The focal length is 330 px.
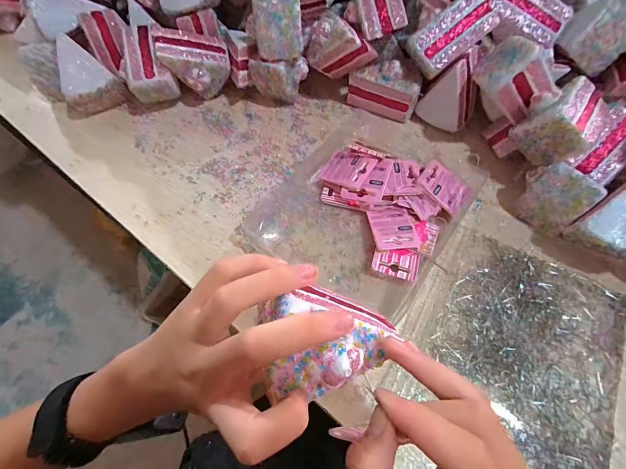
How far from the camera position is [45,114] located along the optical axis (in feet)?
1.464

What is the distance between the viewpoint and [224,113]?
1.447ft

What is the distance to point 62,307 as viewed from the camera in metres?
1.068

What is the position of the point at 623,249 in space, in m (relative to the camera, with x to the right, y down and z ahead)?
(0.278, 0.014, 0.291)

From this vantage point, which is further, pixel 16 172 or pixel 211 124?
pixel 16 172

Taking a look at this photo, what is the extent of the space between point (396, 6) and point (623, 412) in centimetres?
45.0

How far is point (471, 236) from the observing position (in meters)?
0.351

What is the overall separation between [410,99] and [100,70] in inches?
15.19

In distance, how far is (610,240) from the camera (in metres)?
0.293

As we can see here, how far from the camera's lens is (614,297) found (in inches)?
12.19

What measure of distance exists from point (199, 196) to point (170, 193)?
0.035 m

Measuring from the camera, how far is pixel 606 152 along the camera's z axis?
33.2 cm

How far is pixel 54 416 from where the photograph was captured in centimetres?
21.7

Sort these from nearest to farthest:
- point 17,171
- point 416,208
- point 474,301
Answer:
point 474,301
point 416,208
point 17,171

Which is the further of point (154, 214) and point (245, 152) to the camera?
point (245, 152)

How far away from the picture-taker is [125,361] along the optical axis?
21.5cm

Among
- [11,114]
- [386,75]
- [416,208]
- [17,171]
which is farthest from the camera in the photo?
[17,171]

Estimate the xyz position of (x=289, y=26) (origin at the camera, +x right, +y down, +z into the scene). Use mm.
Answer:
(-26, -234, 366)

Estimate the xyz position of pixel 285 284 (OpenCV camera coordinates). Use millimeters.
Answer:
(-14, 26, 168)

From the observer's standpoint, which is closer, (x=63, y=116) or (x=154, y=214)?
(x=154, y=214)

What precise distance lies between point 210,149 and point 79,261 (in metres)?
0.962

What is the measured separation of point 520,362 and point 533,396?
0.027 m

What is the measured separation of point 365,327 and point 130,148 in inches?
15.11
